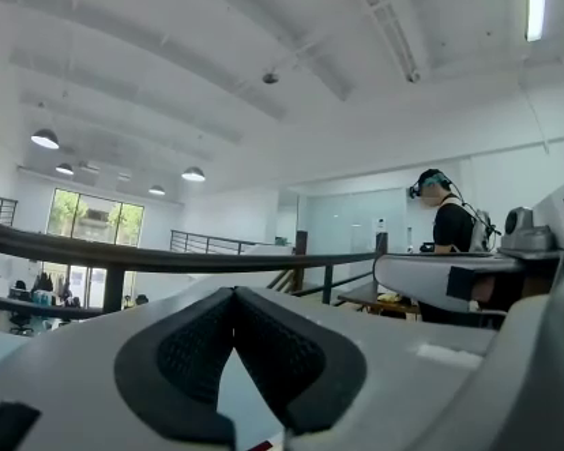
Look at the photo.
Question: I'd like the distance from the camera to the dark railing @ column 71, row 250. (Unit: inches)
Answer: 16.5 inches

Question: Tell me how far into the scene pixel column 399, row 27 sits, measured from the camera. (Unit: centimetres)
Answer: 166.7 centimetres

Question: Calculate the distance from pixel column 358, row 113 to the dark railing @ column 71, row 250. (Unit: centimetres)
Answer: 403.0 centimetres

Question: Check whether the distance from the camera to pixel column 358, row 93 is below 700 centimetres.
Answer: Yes

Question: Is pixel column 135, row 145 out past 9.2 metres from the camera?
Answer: No

